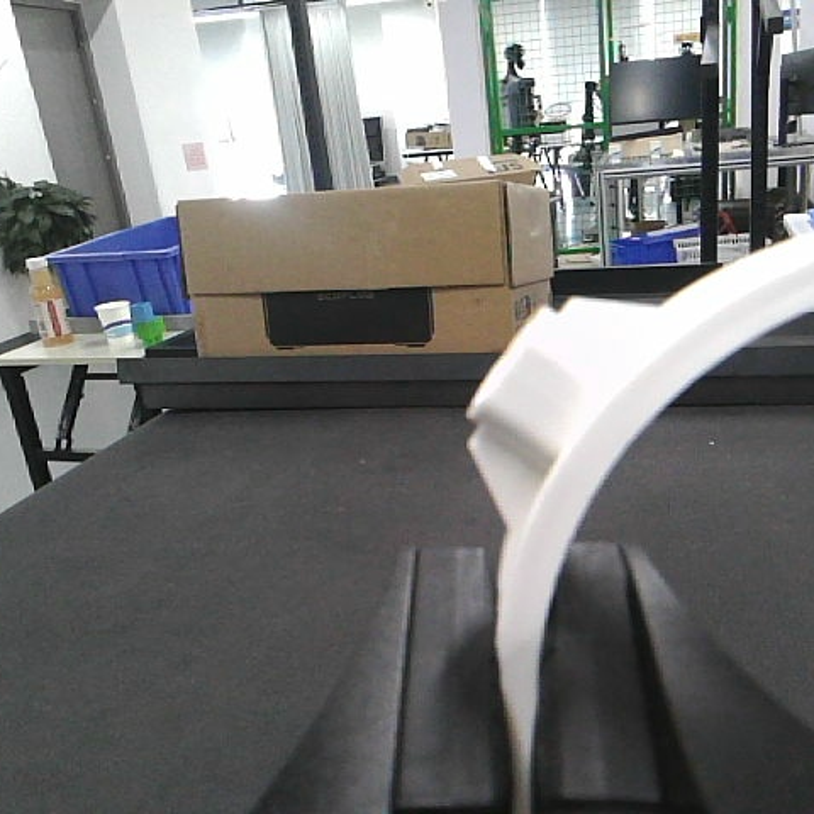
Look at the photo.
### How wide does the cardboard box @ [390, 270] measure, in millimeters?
Around 215 millimeters

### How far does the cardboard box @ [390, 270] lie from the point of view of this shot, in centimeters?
Around 107.6 centimeters

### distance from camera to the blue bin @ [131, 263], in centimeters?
Around 175.3 centimeters

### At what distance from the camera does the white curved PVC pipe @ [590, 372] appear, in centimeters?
Around 8.7 centimeters

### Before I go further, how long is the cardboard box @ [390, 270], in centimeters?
Around 50.2 centimeters

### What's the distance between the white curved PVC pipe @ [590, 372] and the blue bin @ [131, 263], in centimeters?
Around 186.6 centimeters

